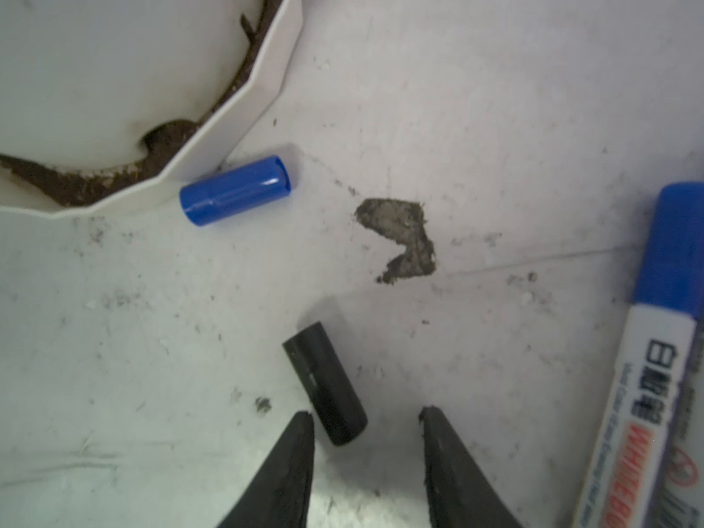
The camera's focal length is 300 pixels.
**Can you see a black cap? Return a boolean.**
true

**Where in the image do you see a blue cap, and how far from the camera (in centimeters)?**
<235, 189>, 9.7 cm

